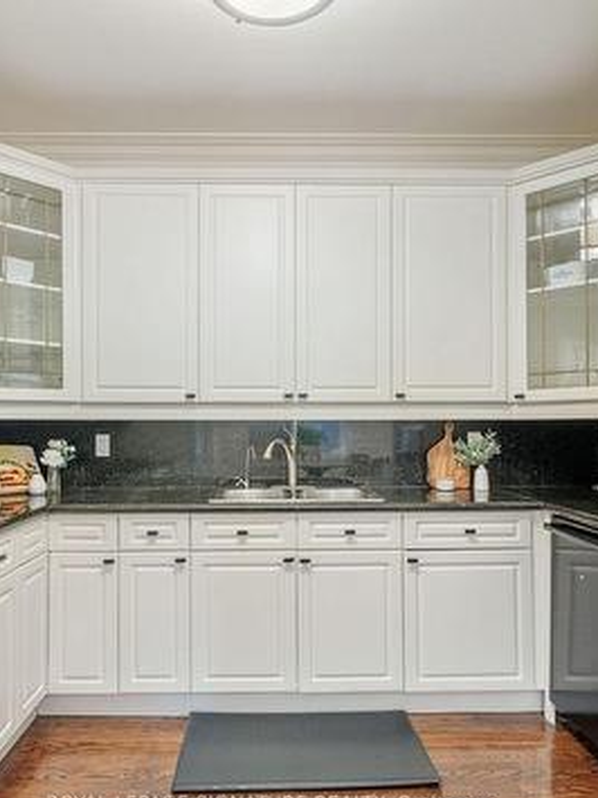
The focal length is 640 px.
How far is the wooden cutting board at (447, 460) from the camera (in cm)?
317.6
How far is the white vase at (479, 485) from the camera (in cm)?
305.3
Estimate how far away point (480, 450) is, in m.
3.062
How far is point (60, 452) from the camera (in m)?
3.094
